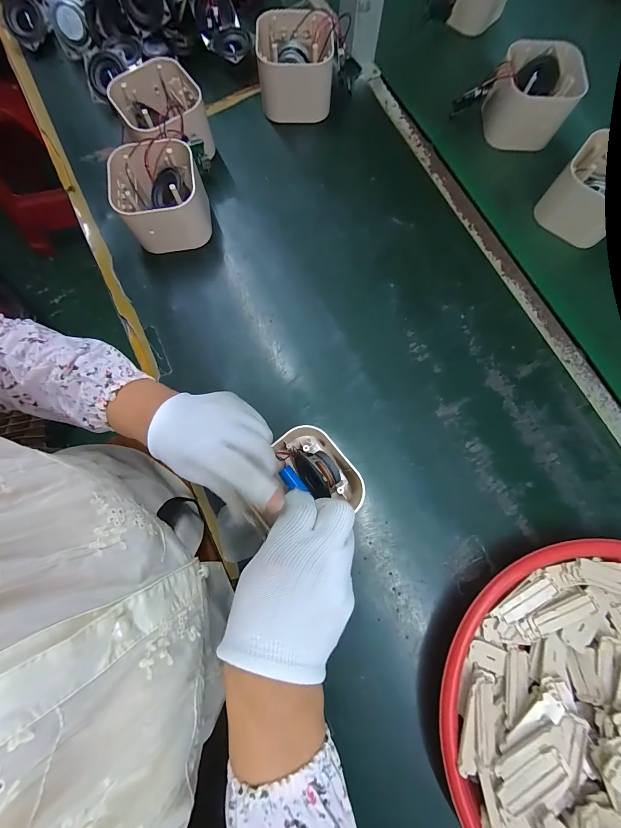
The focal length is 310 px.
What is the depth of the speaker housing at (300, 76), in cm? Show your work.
Edge pixels: (294, 8), (294, 124)
Physical size ≈ 14.3 cm
Size in the image = 124 - 8 = 116 px
Depth = focal length · physical size / size in the image = 310 · 14.3 / 116 = 38.2 cm
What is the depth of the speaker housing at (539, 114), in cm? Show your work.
Edge pixels: (534, 39), (533, 152)
Physical size ≈ 14.2 cm
Size in the image = √((534 - 533)² + (152 - 39)²) = 113 px
Depth = focal length · physical size / size in the image = 310 · 14.2 / 113 = 39.0 cm
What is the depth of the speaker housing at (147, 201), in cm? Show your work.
Edge pixels: (160, 139), (159, 254)
Physical size ≈ 13.0 cm
Size in the image = √((160 - 159)² + (254 - 139)²) = 115 px
Depth = focal length · physical size / size in the image = 310 · 13.0 / 115 = 35.0 cm
